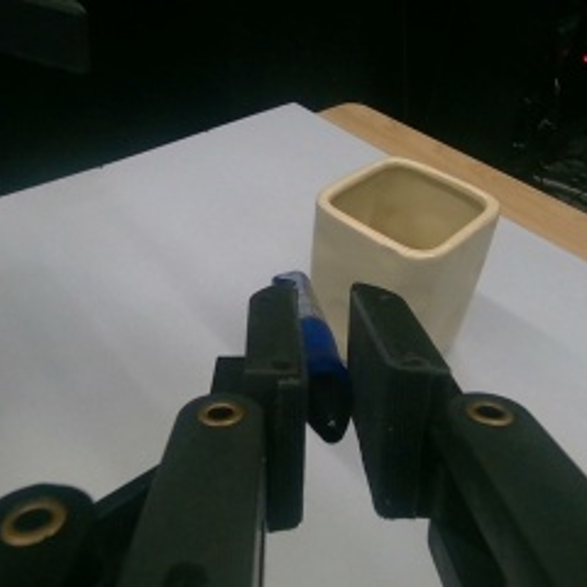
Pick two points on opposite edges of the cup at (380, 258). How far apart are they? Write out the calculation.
Actual size ~ 9.7 cm
Endpoints: (313, 236), (473, 290)
Size in pixels = sqrt((473 - 313)**2 + (290 - 236)**2) = 169 px
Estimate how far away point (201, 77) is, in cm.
118.7
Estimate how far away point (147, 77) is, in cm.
109.2
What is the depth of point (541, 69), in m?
1.60
